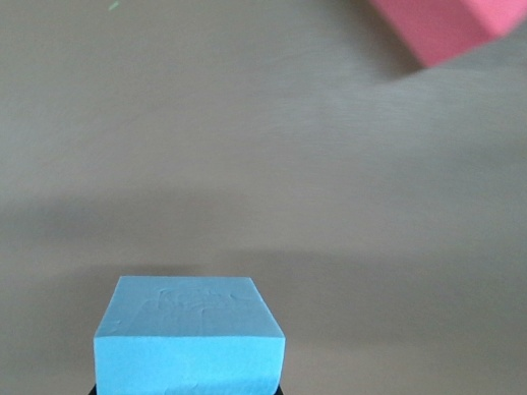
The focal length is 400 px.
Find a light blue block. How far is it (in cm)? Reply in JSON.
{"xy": [189, 346], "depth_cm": 12.0}
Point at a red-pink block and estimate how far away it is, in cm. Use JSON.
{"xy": [441, 30], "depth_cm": 18.5}
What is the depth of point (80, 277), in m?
0.255
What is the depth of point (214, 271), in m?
0.252
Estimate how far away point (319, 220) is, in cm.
24.2
